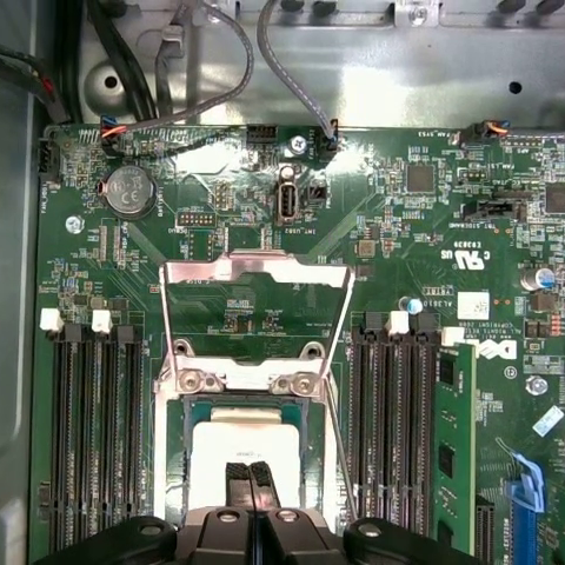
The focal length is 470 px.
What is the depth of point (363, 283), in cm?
19.5
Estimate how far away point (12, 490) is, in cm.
18.6
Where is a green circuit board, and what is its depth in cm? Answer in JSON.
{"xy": [439, 220], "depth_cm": 19.5}
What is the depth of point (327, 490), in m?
0.191
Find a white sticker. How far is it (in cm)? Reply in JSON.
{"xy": [472, 305], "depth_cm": 19.3}
